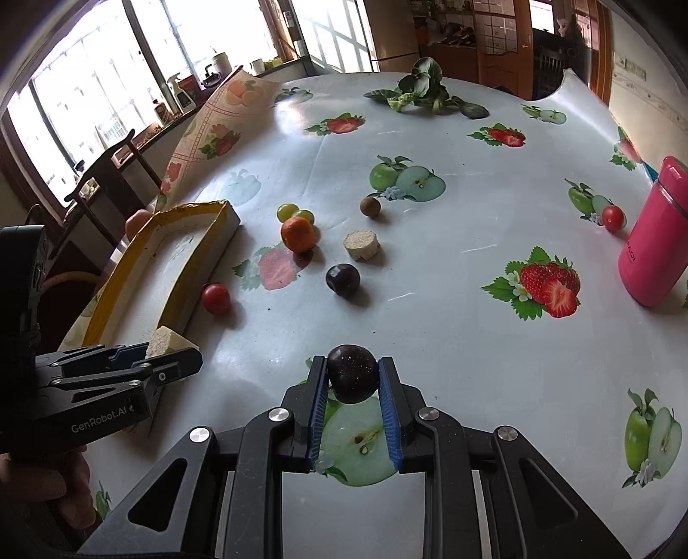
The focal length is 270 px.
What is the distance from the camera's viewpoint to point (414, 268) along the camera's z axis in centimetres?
22.3

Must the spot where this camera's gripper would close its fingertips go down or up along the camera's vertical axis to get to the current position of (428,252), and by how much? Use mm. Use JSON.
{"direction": "up", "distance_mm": 76}

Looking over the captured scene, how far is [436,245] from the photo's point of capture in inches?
9.11

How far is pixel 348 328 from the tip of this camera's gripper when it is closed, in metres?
0.077

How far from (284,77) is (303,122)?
1.416 metres

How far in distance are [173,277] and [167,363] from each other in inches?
8.31

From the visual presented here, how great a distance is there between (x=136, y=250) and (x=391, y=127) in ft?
1.465

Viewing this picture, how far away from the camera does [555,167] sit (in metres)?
0.247

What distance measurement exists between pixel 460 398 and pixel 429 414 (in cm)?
9.4

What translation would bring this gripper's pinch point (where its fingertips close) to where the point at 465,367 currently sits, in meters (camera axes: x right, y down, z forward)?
(0.076, 0.011, 0.034)

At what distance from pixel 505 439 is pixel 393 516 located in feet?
0.354

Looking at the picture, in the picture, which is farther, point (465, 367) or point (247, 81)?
point (247, 81)

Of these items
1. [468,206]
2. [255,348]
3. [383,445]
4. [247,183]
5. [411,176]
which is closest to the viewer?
[383,445]

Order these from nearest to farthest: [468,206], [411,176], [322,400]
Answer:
[322,400] < [468,206] < [411,176]

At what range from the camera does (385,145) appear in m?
0.321

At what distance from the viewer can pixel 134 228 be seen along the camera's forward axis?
349 millimetres

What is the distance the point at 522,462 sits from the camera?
0.165 feet

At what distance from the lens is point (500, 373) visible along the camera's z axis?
15.2 centimetres

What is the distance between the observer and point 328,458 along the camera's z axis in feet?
0.481

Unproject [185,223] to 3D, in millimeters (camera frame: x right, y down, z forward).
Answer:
(-259, -114, 348)

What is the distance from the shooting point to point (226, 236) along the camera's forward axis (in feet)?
0.978

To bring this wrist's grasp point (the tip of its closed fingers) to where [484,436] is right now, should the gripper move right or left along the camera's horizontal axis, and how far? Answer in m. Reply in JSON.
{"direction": "right", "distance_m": 0.041}

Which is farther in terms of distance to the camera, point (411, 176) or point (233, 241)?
point (233, 241)

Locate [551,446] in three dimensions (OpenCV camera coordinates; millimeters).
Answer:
(127, 95, 111)

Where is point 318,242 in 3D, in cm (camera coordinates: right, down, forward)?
(-3.4, -5.6, 27.0)

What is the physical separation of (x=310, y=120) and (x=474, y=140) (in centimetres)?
27.3
